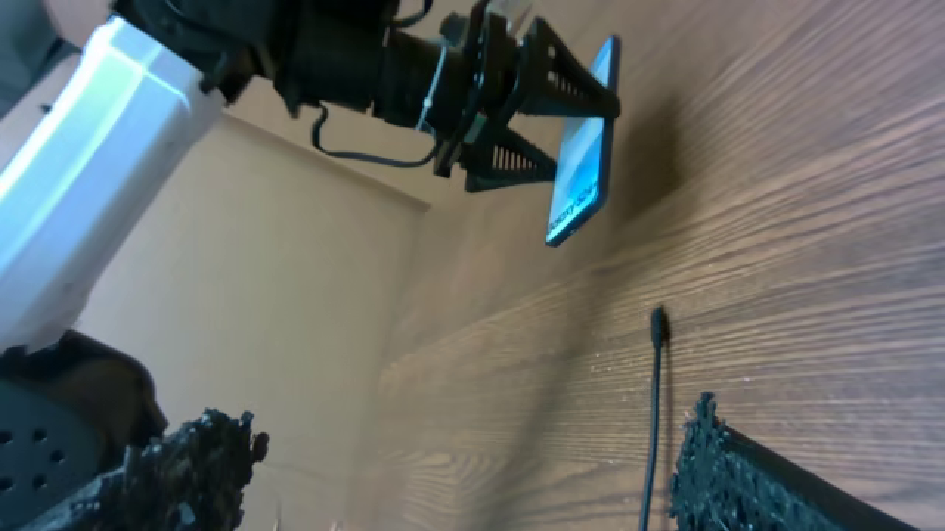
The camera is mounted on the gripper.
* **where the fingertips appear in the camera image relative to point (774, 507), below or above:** above
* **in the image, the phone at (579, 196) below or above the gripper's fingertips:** above
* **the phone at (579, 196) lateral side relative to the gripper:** right
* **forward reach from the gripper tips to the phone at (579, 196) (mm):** 236
